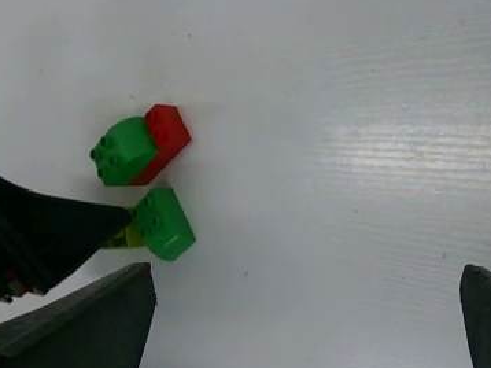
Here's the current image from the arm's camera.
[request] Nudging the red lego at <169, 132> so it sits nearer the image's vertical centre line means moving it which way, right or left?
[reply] Right.
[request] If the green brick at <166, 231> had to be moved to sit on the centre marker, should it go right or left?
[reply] Right.
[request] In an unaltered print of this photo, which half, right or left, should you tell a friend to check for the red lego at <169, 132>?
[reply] Left.
